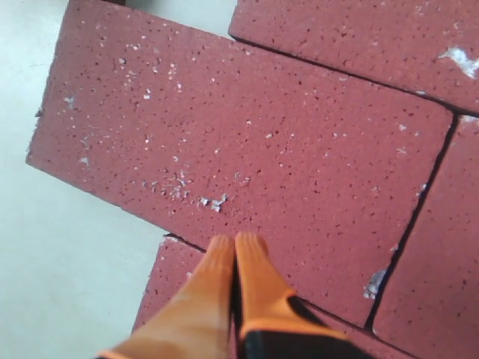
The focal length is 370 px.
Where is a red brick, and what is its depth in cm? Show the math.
Position in the image: (168, 115)
Edges: (52, 68), (409, 219)
Apparent span = √((409 - 52)² + (219 - 68)²) = 388 px
Physical span ≈ 23.6 cm
Distance from the camera = focal length · physical span / apparent span = 370 · 23.6 / 388 = 22.5 cm
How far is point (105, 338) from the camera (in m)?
0.30
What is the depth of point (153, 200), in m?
0.23
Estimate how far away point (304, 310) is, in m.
0.08
